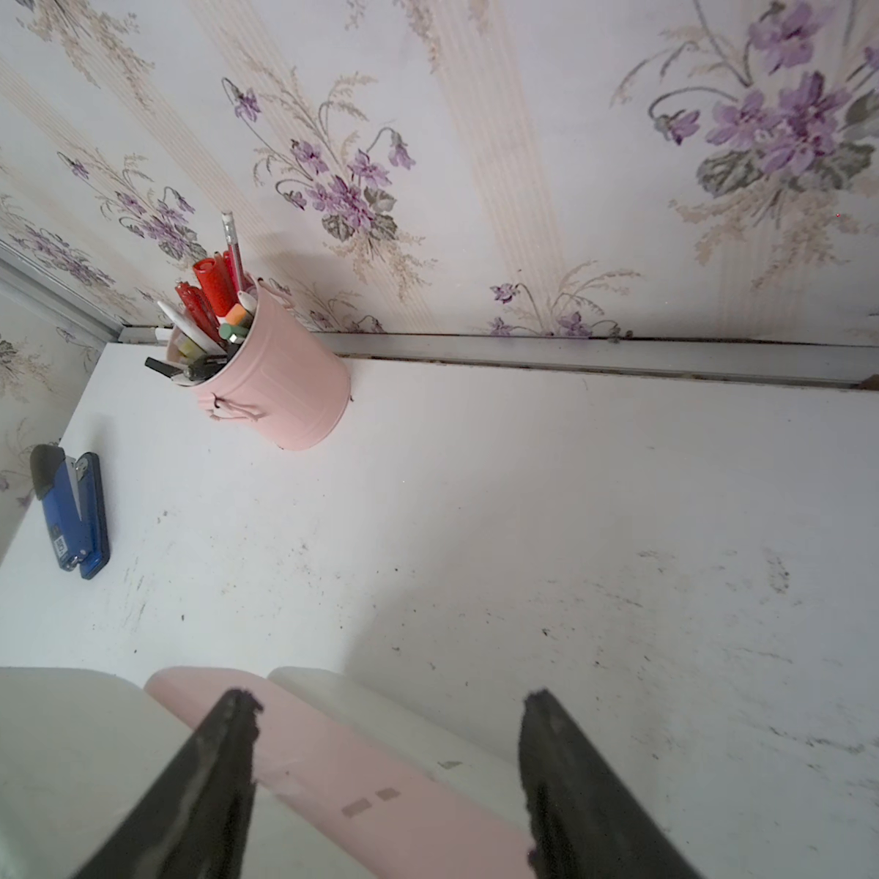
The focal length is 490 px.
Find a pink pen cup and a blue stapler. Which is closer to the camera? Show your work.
Pink pen cup: at (280, 389), depth ≈ 36.5 cm
Blue stapler: at (64, 480), depth ≈ 53.1 cm
Compare the depths: 36.5 < 53.1
Answer: pink pen cup
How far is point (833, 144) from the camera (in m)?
0.20
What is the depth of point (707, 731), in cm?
23.2
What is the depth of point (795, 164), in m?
0.21
